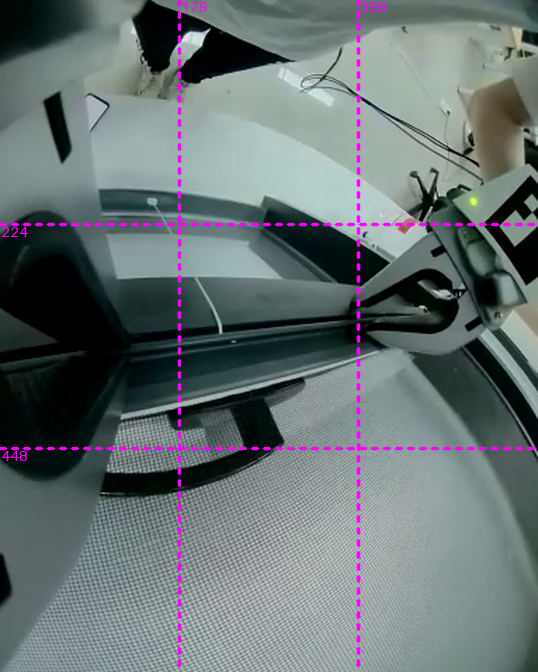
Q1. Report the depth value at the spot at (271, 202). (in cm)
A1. 69.7

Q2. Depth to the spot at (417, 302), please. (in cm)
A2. 40.6

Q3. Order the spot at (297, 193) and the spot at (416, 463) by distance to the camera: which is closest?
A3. spot at (416, 463)

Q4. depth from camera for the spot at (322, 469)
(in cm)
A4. 17.5

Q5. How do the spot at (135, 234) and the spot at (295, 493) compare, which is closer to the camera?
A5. spot at (295, 493)

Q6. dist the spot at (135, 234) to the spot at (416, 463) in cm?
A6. 73.0

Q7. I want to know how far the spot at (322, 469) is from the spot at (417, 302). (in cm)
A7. 39.7

